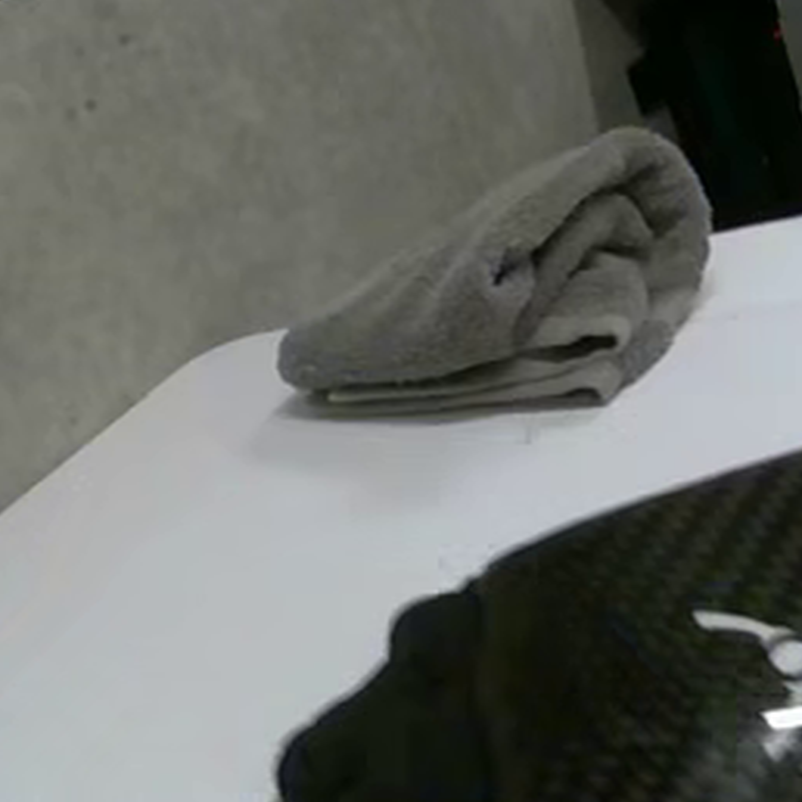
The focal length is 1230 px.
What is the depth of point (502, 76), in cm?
147.6
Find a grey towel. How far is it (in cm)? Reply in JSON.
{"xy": [514, 312], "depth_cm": 57.5}
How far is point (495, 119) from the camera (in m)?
1.446
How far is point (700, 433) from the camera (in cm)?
51.4
